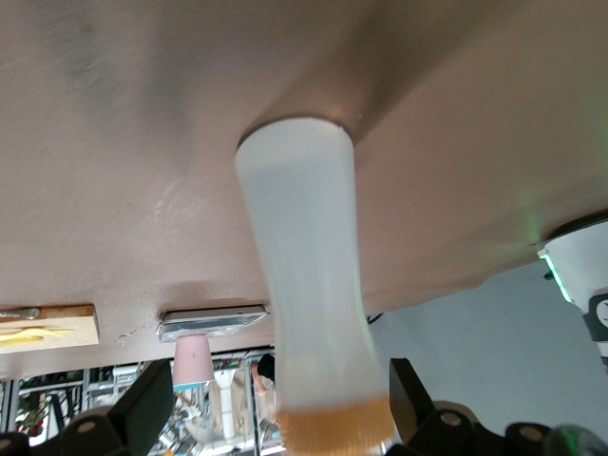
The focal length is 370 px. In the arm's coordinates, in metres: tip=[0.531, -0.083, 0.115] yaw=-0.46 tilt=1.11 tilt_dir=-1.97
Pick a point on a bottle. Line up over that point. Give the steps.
Bottle: at (306, 286)
Spot straight below the gripper: (281, 363)
Gap right in the picture ≈ 0.016 m
Gap up in the picture ≈ 0.002 m
Picture right, in the arm's axes = (cos(yaw), sin(yaw)) = (cos(-0.46), sin(-0.46)) = (0.896, -0.444)
Picture up, in the arm's axes = (-sin(yaw), cos(yaw)) = (0.444, 0.896)
Move = gap right × picture right + gap up × picture up = 0.016 × (0.896, -0.444) + 0.002 × (0.444, 0.896) = (0.015, -0.005) m
Target = tip + move = (0.531, -0.083) + (0.015, -0.005) = (0.546, -0.088) m
Length of the move = √(0.015² + (-0.005)²) = 0.016 m
Already lined up (within 0.02 m)? 0.016 < 0.02, so yes
